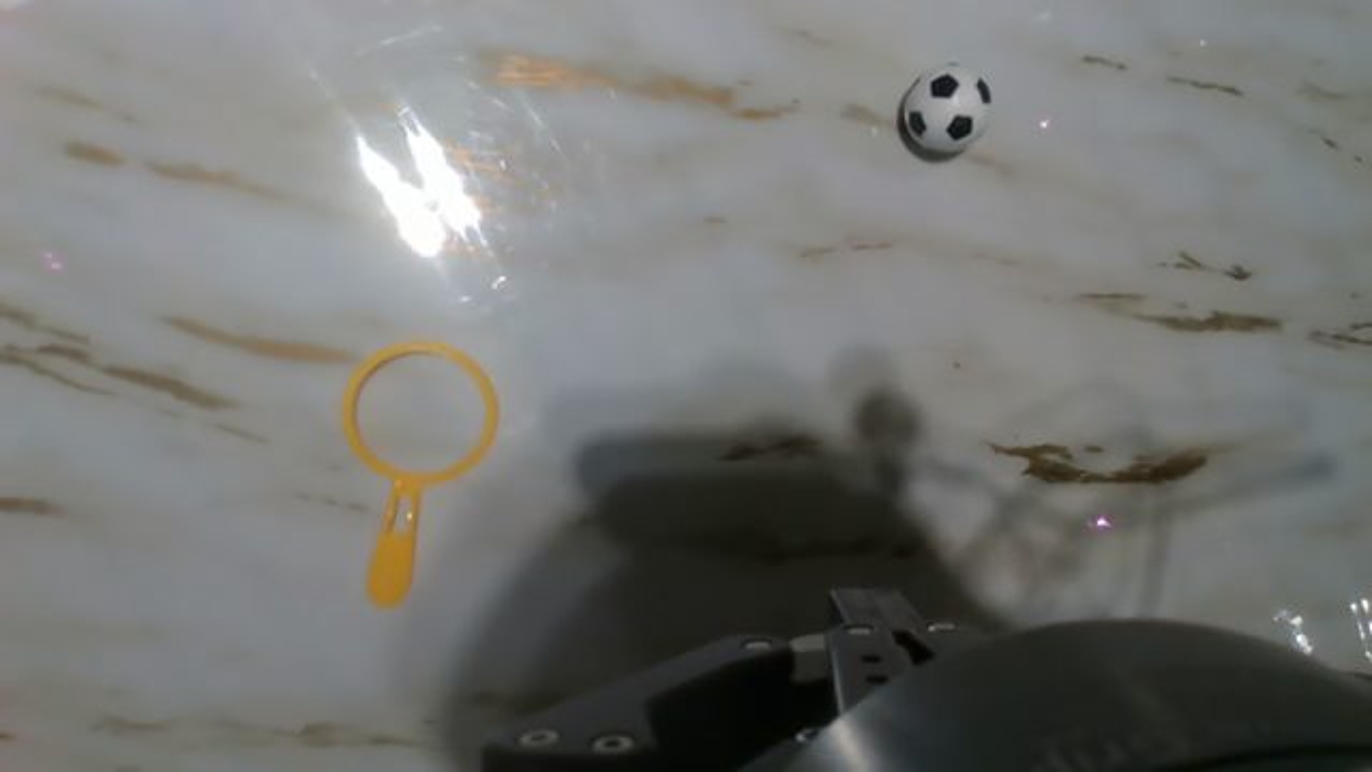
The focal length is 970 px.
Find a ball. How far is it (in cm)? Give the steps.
Location: (946, 106)
Endpoints: (901, 109), (987, 109)
Size in the image = 987 - 901 = 86 px
Actual size: about 3.4 cm
Distance = focal length * actual size / size in the image = 970 * 3.4 / 86 = 38.3 cm
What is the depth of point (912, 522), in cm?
44.2
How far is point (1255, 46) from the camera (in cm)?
44.9
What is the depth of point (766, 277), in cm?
41.9
